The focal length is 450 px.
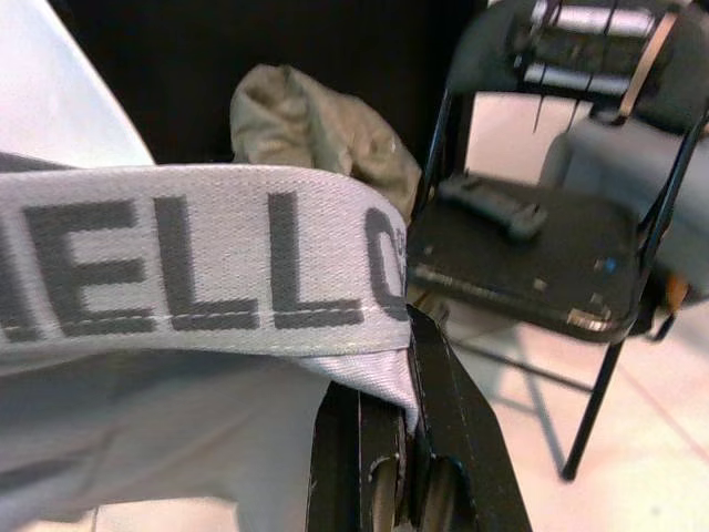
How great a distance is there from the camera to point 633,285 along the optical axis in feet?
2.353

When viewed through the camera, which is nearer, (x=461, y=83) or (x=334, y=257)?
(x=334, y=257)

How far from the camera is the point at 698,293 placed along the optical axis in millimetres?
1083

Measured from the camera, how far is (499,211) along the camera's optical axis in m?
0.810

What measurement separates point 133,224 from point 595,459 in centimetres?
103.3

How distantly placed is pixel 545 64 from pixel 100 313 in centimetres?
83.9

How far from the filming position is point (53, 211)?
0.210 ft

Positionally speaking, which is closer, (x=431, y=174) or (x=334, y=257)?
(x=334, y=257)

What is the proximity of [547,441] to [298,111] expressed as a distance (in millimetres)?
832

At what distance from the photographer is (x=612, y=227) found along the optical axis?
82.4 centimetres

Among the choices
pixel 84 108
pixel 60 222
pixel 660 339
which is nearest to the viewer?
pixel 60 222

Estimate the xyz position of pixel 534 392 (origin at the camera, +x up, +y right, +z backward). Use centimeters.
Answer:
(-29.1, 39.3, -96.9)

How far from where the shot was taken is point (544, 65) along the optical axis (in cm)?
75.0

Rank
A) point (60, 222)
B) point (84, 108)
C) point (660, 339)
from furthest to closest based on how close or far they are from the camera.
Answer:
point (660, 339), point (84, 108), point (60, 222)

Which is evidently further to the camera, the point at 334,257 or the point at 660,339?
the point at 660,339

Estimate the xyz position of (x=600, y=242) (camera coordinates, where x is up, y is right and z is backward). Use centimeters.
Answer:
(3.0, 44.2, -79.6)

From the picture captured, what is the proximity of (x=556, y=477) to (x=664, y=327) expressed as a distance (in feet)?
1.649

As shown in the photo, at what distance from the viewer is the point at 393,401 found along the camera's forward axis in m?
0.067

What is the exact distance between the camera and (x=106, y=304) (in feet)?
0.222

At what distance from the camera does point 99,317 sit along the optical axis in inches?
2.68

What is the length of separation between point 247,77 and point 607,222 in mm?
762

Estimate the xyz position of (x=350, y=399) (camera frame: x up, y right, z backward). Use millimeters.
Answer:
(-21, 0, -67)

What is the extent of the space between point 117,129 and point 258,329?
880 mm
